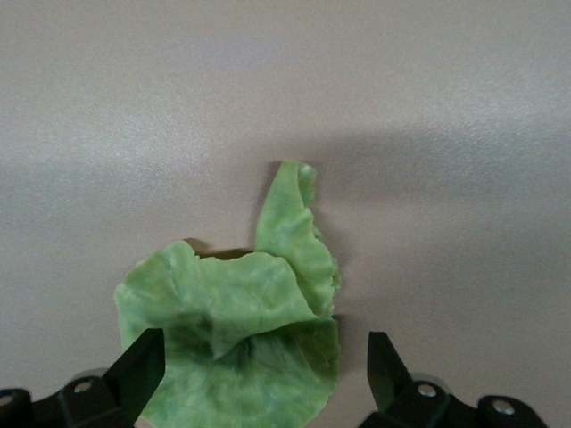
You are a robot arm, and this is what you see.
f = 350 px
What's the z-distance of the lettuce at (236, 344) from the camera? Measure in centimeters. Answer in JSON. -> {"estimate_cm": 16}
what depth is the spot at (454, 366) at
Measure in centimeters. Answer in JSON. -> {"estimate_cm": 17}
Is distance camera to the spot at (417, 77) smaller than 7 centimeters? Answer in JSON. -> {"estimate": false}
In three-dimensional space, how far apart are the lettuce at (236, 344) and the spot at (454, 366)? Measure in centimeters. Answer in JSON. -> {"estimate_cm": 11}
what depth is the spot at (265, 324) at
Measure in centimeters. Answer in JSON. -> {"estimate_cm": 15}
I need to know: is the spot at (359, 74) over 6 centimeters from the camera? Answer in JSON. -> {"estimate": true}
